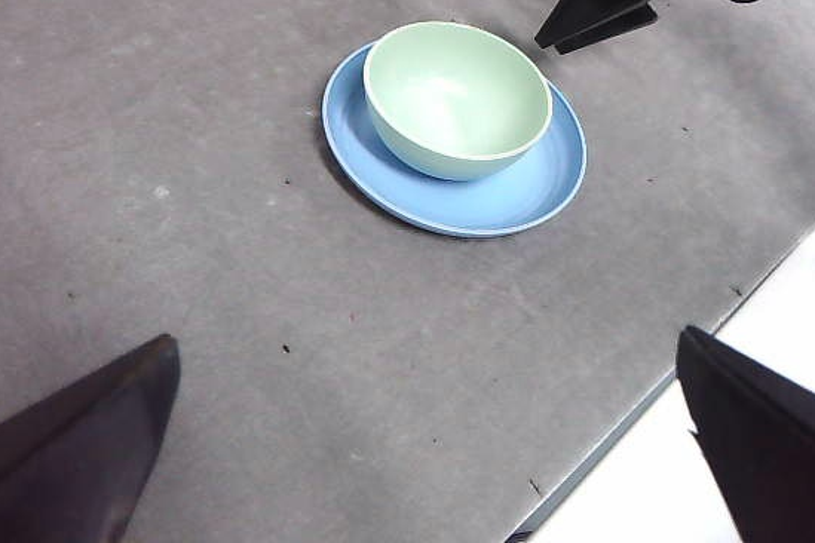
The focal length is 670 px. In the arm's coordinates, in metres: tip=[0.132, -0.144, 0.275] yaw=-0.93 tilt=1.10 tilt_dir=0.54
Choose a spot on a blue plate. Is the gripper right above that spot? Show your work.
Blue plate: pixel (503, 202)
Spot straight below the gripper: below the image
Offset right in the image ≈ 0.097 m
Offset up in the image ≈ 0.251 m
Image right, in the arm's axes = (cos(yaw), sin(yaw)) = (cos(-0.93), sin(-0.93)) = (0.598, -0.802)
Image up, in the arm's axes = (-sin(yaw), cos(yaw)) = (0.802, 0.598)
Move = offset right * image right + offset up * image up = 0.097 * (0.598, -0.802) + 0.251 * (0.802, 0.598) = (0.259, 0.072) m
New position = tip + move = (0.132, -0.144) + (0.259, 0.072) = (0.391, -0.072) m
Length of the move = sqrt(0.259^2 + 0.072^2) = 0.269 m
Lined up (within 0.02 m)? 0.269 >= 0.02, so no
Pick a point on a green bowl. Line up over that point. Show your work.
Green bowl: pixel (457, 98)
Spot straight below the gripper: below the image
Offset right in the image ≈ 0.065 m
Offset up in the image ≈ 0.345 m
Image right, in the arm's axes = (cos(yaw), sin(yaw)) = (cos(-0.93), sin(-0.93)) = (0.598, -0.802)
Image up, in the arm's axes = (-sin(yaw), cos(yaw)) = (0.802, 0.598)
Move = offset right * image right + offset up * image up = 0.065 * (0.598, -0.802) + 0.345 * (0.802, 0.598) = (0.316, 0.154) m
New position = tip + move = (0.132, -0.144) + (0.316, 0.154) = (0.448, 0.010) m
Length of the move = sqrt(0.316^2 + 0.154^2) = 0.352 m
Lined up before the move (within 0.02 m)? 0.352 >= 0.02, so no
